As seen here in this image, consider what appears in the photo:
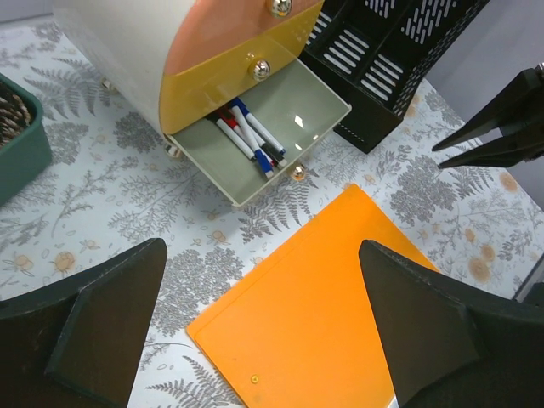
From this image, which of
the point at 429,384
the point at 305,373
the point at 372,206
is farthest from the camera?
the point at 372,206

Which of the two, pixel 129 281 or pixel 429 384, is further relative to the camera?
pixel 129 281

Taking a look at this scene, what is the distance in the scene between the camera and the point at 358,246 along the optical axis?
456mm

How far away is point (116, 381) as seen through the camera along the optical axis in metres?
0.10

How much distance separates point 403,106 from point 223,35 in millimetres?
337

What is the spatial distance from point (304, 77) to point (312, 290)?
274 mm

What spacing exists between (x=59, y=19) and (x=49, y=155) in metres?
0.14

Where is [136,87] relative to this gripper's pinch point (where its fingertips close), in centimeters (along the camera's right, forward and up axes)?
(-11.5, 14.9, 12.6)

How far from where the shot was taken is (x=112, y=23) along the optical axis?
0.27 m

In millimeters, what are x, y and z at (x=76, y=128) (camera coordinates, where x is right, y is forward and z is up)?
(-231, 404, 96)

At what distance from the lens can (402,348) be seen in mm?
105

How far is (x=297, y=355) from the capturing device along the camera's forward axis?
36.9cm

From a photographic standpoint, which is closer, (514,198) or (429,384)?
(429,384)

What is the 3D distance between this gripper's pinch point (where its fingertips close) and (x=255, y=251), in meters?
0.27

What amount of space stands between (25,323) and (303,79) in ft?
1.42

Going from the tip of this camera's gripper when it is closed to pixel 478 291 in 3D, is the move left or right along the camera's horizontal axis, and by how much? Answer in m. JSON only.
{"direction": "right", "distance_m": 0.059}

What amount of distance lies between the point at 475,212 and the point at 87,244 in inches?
22.93

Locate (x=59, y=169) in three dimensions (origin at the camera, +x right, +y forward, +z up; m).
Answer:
(-0.236, 0.379, 0.043)

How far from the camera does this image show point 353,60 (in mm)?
611

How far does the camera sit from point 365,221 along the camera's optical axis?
0.48 metres

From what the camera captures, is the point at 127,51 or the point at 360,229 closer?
the point at 127,51

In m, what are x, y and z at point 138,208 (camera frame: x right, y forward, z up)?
(-0.149, 0.389, -0.002)

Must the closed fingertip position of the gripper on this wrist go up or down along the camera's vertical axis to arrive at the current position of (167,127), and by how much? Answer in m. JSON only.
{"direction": "up", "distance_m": 0.094}

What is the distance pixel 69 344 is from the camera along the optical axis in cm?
7.8

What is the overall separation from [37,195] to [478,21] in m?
0.74

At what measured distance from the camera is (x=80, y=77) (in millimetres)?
433

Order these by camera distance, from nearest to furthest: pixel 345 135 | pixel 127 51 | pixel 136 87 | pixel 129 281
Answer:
pixel 129 281 → pixel 127 51 → pixel 136 87 → pixel 345 135
